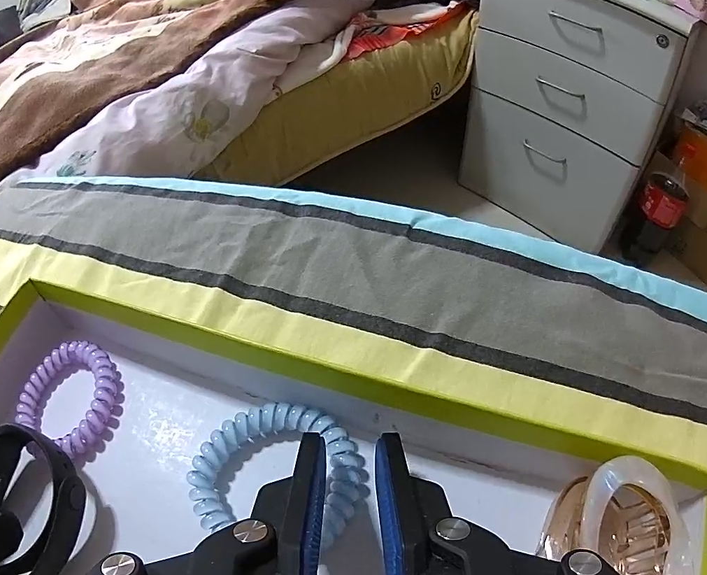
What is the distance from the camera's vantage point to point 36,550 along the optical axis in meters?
0.089

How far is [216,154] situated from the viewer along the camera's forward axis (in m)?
0.522

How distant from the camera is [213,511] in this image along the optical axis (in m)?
0.116

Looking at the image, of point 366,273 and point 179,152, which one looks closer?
point 366,273

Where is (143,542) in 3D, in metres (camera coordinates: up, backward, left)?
(-0.082, -0.111, 0.070)

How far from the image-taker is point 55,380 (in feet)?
0.492

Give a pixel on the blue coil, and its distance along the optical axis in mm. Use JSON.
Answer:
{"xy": [273, 465], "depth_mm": 130}

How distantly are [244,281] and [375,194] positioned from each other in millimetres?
829

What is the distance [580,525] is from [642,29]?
2.484 feet

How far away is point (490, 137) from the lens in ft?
2.876

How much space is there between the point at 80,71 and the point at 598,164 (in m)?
0.970

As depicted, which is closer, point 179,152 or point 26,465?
point 26,465

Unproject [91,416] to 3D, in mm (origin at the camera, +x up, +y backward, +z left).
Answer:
(-45, -133, 98)

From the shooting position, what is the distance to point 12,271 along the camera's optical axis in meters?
0.200

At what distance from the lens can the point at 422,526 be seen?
76mm

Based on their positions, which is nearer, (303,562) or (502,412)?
(303,562)

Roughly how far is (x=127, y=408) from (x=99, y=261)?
0.094 meters

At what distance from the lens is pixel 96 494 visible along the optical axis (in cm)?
12.1
